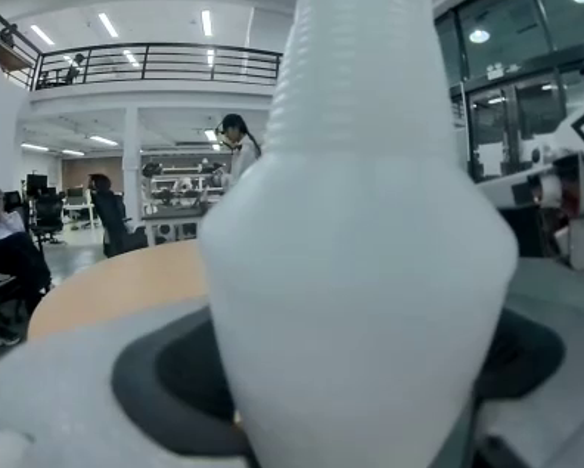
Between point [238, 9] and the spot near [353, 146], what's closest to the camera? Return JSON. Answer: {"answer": "spot near [353, 146]"}
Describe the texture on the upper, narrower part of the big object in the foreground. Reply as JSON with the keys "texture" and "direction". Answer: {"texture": "ridged", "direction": "horizontal"}
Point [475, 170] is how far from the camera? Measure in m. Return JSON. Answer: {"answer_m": 2.37}
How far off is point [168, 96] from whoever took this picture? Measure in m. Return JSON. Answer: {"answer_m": 2.71}
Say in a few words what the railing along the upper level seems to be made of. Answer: Dark-painted metal
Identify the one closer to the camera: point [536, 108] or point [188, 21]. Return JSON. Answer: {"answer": "point [536, 108]"}
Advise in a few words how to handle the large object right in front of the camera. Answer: Grip it gently around the sides.
